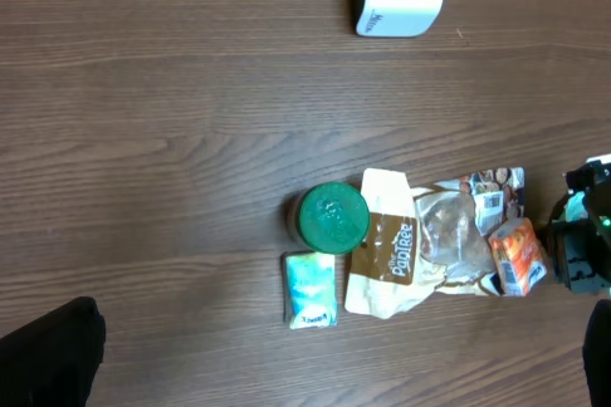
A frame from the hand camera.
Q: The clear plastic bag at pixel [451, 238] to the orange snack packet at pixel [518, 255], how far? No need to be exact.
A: 3 inches.
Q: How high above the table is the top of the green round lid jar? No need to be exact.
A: 3 inches.
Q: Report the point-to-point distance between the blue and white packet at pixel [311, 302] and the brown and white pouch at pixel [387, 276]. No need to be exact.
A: 3 inches.
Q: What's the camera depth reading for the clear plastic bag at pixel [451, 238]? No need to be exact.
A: 18 inches.
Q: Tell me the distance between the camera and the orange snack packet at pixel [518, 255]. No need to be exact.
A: 18 inches.
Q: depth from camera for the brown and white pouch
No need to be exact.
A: 16 inches.
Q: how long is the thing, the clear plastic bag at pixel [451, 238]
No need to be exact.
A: 4 inches.
